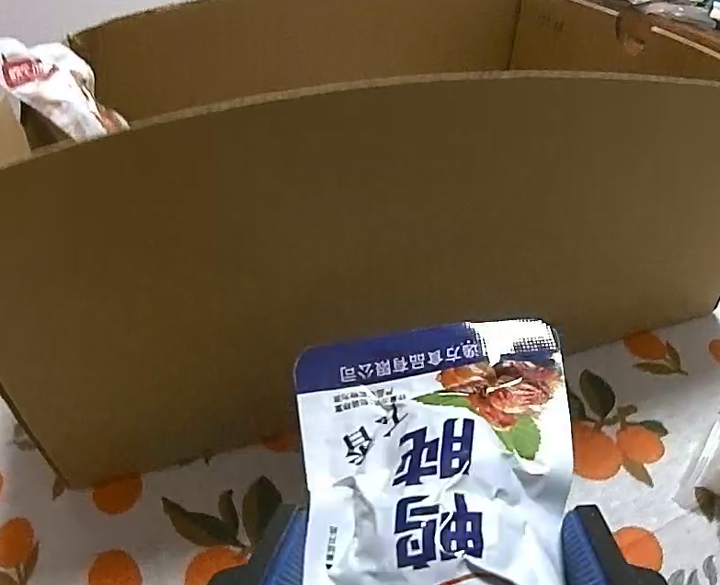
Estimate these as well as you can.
Operator: Give me the direct distance from pixel x=292, y=491 to pixel x=640, y=29. Use cm. Return JSON.
Robot: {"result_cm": 27.8}
Operator: Checking: how far is pixel x=20, y=37 from my camera right now? Use cm. Return JSON.
Robot: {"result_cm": 155.4}
Operator: Compute the depth of pixel x=668, y=194 in camera coordinates. Use cm. Return JSON.
Robot: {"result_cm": 18.3}
Operator: How much farther from the viewer is pixel x=292, y=491 than pixel x=504, y=554? Use cm. Return JSON.
Robot: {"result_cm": 8.3}
